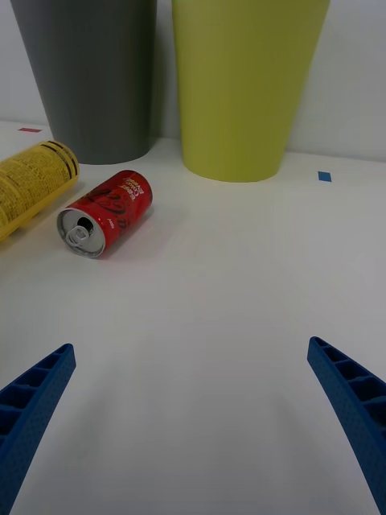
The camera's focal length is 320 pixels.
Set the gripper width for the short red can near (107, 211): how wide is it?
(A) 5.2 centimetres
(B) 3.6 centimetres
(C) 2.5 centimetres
A

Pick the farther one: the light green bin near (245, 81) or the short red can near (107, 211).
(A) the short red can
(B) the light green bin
B

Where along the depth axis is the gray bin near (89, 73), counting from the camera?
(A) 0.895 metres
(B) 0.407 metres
B

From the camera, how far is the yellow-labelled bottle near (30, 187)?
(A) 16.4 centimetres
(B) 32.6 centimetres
B

